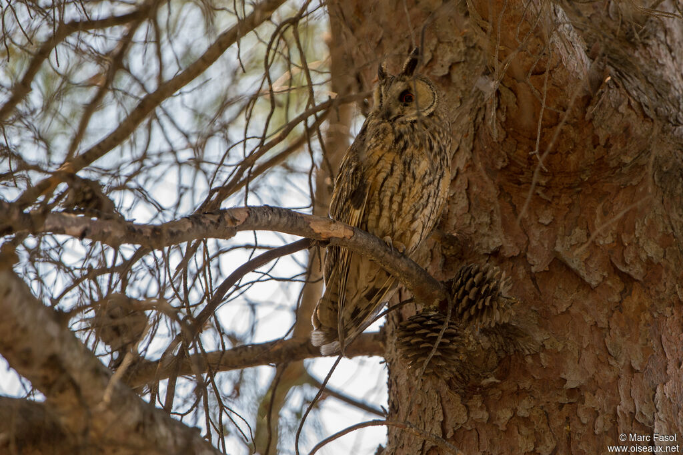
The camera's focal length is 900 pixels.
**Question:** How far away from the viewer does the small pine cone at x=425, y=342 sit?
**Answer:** 95.4 cm

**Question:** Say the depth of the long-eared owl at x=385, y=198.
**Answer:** 108.6 cm

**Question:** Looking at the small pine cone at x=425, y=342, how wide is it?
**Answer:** 6.7 cm

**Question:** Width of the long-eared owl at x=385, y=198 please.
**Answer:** 13.3 cm

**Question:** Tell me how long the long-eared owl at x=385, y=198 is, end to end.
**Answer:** 38.1 cm

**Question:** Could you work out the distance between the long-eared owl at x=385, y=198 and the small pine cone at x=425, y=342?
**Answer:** 20.7 cm

